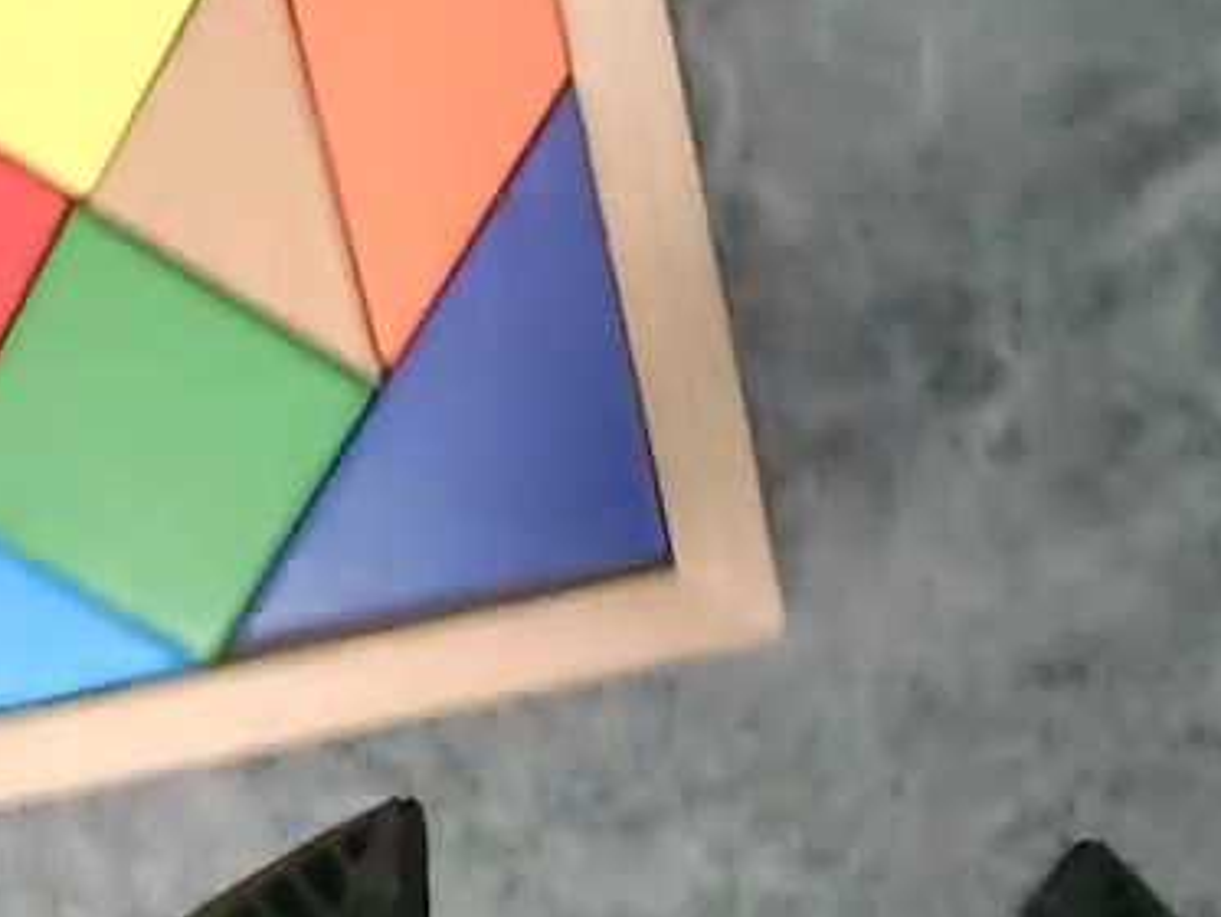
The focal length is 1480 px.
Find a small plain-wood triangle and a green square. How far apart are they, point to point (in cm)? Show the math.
Small plain-wood triangle: pixel (240, 171), depth ≈ 16.3 cm
Green square: pixel (145, 430), depth ≈ 17.1 cm
Difference in the image plane ≈ 3.0 cm
Depth difference = 17.1 − 16.3 = 0.8 cm
Total distance = √(difference in the image plane² + depth difference²) = √(3.0² + 0.8²) = 3.1 cm
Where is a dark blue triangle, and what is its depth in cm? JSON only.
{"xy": [482, 450], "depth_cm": 16.9}
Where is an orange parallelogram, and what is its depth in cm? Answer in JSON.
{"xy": [423, 54], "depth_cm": 15.9}
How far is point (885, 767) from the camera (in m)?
0.18
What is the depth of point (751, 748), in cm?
17.9
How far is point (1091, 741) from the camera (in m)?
0.18
